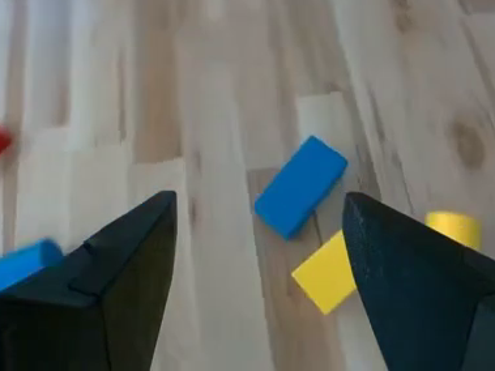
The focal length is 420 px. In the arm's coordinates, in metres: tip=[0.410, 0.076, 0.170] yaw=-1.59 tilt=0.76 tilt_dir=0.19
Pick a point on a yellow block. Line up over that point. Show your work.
Yellow block: at (323, 274)
Where the gripper would land: (296, 268)
Offset right in the picture ≈ 0.015 m
Offset up in the picture ≈ -0.004 m
Picture right, in the arm's axes = (cos(yaw), sin(yaw)) = (cos(-1.59), sin(-1.59)) = (-0.019, -1.000)
Picture up, in the arm's axes = (-sin(yaw), cos(yaw)) = (1.000, -0.019)
Move = offset right × picture right + offset up × picture up = 0.015 × (-0.019, -1.000) + (-0.004) × (1.000, -0.019) = (-0.004, -0.015) m
Target = tip + move = (0.410, 0.076) + (-0.004, -0.015) = (0.406, 0.061) m
Length of the move = √((-0.004)² + (-0.015)²) = 0.016 m
Lined up already (within 0.02 m)? 0.016 < 0.02, so yes
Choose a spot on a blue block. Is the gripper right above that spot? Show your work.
Blue block: at (299, 187)
Where the gripper would land: (296, 268)
Offset right in the picture ≈ 0.005 m
Offset up in the picture ≈ 0.048 m
Picture right, in the arm's axes = (cos(yaw), sin(yaw)) = (cos(-1.59), sin(-1.59)) = (-0.019, -1.000)
Picture up, in the arm's axes = (-sin(yaw), cos(yaw)) = (1.000, -0.019)
Move = offset right × picture right + offset up × picture up = 0.005 × (-0.019, -1.000) + 0.048 × (1.000, -0.019) = (0.048, -0.006) m
Target = tip + move = (0.410, 0.076) + (0.048, -0.006) = (0.458, 0.070) m
Length of the move = √(0.048² + (-0.006)²) = 0.048 m
Lined up (within 0.02 m)? 0.048 ≥ 0.02, so no
